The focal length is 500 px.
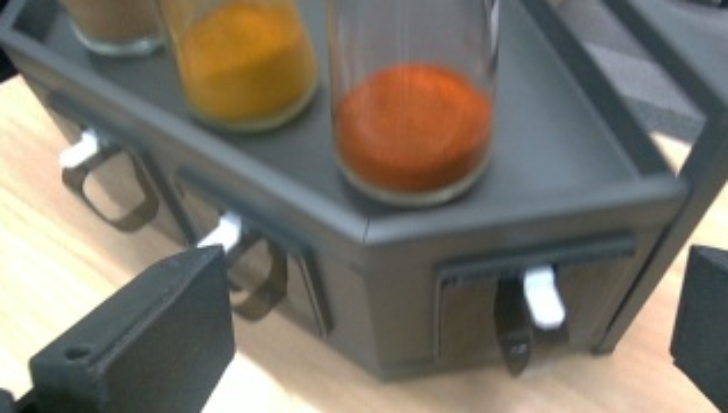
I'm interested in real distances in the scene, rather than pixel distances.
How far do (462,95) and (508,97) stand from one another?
0.076 meters

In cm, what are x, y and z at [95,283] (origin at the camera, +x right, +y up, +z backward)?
(-16.2, -4.7, -31.5)

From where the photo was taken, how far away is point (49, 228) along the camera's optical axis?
35.3 centimetres

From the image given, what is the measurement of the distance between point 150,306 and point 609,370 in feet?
0.814

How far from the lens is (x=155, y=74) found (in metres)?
0.264

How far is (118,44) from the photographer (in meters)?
0.267

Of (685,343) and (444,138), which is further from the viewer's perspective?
(444,138)

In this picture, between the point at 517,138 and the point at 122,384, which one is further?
the point at 517,138

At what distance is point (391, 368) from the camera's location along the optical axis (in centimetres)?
23.6

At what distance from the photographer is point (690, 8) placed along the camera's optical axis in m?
1.591

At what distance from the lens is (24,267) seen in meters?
0.330

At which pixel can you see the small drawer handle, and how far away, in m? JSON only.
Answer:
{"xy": [538, 301], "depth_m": 0.173}

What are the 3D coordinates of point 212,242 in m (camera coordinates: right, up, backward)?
(-0.061, -0.015, -0.208)

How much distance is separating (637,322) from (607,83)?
0.138 metres

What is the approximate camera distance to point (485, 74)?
0.168 metres

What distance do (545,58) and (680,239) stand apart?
116 mm

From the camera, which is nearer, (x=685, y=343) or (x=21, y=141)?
(x=685, y=343)

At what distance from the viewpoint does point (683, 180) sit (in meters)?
0.163
